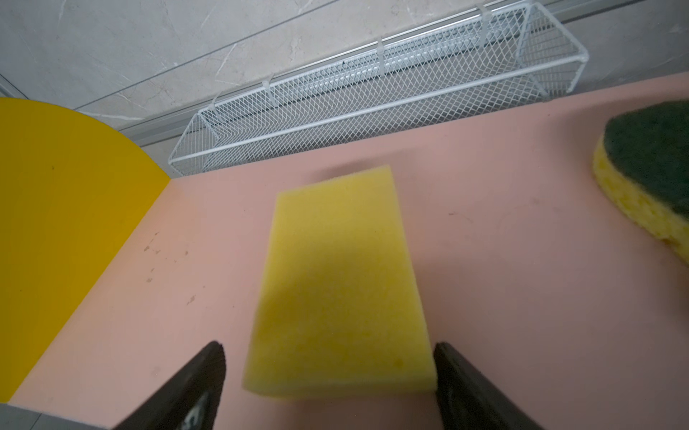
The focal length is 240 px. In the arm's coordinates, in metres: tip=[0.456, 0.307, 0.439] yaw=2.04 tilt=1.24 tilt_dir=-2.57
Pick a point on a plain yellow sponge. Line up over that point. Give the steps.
Plain yellow sponge: at (336, 283)
Going straight down, the gripper lands at: (333, 352)
Offset right in the image ≈ 0.005 m
Offset up in the image ≈ 0.020 m
Image right, in the arm's axes = (cos(yaw), sin(yaw)) = (cos(2.04), sin(2.04)) = (-0.452, 0.892)
Image up, in the arm's axes = (-sin(yaw), cos(yaw)) = (-0.892, -0.452)
Move = offset right * image right + offset up * image up = 0.005 * (-0.452, 0.892) + 0.020 * (-0.892, -0.452) = (-0.020, -0.005) m
Target = tip + move = (0.456, 0.307) + (-0.020, -0.005) = (0.436, 0.302) m
Length of the move = sqrt((-0.020)^2 + (-0.005)^2) = 0.021 m
Already lined up (within 0.02 m)? 0.021 >= 0.02, so no
